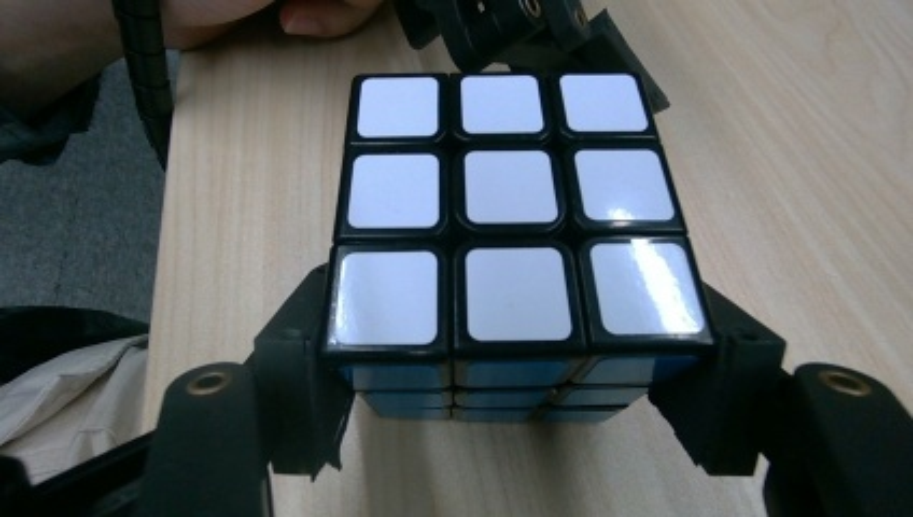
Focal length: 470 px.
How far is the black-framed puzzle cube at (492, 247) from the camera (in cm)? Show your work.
True span ≈ 5.0 cm
Edges: (334, 247), (690, 247)
Span in pixels = 690 - 334 = 356 px
Distance from the camera = focal length × true span / span in pixels = 470 × 5.0 / 356 = 6.6 cm
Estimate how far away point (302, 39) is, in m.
0.177
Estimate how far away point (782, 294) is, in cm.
13.0
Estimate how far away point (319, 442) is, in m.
0.065
